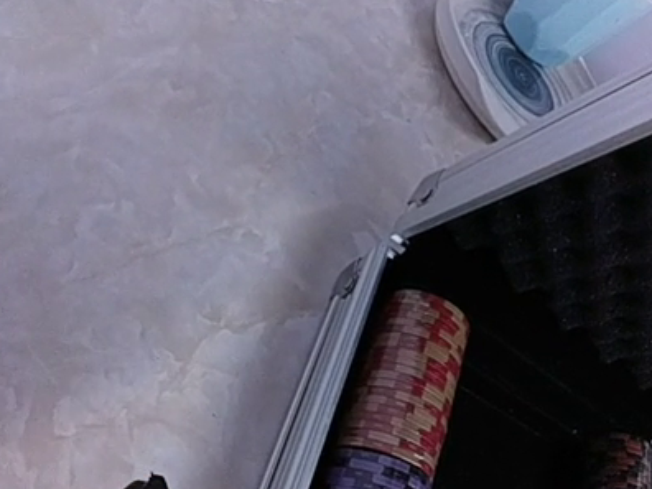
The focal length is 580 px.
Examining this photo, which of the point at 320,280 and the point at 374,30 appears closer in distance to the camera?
the point at 320,280

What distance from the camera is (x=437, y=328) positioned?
21.3cm

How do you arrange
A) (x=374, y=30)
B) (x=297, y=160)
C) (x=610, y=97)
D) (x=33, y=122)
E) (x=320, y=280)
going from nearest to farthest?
(x=610, y=97) < (x=33, y=122) < (x=320, y=280) < (x=297, y=160) < (x=374, y=30)

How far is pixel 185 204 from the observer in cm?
22.9

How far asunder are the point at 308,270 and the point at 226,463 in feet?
0.295

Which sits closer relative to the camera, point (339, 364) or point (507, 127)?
point (339, 364)

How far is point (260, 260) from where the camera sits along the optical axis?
0.237 metres

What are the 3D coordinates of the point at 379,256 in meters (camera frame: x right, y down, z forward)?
(0.021, 0.004, 0.224)

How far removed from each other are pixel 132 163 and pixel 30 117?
46 millimetres

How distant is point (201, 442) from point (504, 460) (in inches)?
5.40

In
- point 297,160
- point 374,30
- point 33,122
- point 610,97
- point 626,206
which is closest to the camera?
point 610,97

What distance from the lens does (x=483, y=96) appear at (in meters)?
0.354

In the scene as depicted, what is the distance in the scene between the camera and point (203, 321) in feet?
0.698

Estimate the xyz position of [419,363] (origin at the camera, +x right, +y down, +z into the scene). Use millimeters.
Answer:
(33, 42, 203)

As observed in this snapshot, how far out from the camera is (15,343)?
0.564 feet

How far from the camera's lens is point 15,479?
154mm

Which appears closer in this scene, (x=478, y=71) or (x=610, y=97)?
(x=610, y=97)

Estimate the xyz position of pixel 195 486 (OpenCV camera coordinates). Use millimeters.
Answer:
(-46, 82, 184)

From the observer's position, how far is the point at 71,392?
6.92 inches

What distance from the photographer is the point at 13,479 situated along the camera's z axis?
15.3 centimetres

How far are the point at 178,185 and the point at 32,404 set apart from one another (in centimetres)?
10.4

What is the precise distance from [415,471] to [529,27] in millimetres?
361

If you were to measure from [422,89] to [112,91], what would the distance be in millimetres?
196
